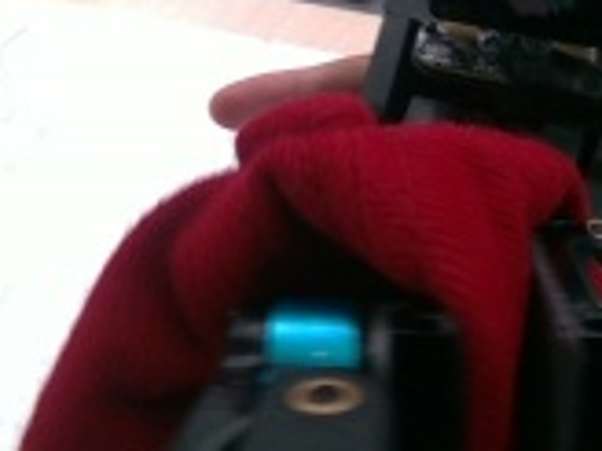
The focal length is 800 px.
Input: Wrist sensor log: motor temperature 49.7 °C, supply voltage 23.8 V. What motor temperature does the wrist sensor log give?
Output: 49.7 °C
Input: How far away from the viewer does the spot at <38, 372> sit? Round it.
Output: 14 inches
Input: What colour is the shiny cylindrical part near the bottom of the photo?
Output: Bright blue
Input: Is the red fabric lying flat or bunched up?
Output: The red fabric is bunched up in folds.
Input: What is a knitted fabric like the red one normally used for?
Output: Knitted fabric is normally used to make warm clothing.
